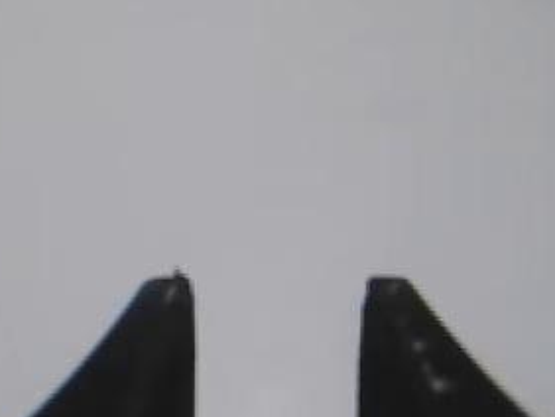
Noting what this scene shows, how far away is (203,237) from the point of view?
405 mm

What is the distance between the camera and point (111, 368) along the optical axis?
0.10 meters

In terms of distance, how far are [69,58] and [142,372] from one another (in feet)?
1.28

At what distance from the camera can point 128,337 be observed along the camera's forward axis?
102 mm

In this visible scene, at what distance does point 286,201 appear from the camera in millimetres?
414

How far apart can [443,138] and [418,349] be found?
0.34 meters

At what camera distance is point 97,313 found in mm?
387

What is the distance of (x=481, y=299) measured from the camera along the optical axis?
0.39 m

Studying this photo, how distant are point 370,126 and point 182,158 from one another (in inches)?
3.39

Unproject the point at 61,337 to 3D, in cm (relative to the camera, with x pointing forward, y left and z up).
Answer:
(38.3, 8.4, -4.9)

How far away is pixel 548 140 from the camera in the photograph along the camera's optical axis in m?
0.43

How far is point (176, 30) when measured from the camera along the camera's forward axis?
47.1cm

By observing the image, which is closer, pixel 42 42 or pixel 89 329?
pixel 89 329

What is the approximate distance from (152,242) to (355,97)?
0.12 m

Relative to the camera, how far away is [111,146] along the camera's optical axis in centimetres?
43.3

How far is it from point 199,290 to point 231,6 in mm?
160

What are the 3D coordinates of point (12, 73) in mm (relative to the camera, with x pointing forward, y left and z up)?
(460, 128, 65)

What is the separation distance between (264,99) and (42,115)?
0.10 m

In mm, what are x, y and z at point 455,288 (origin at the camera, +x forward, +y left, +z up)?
(388, -70, -31)
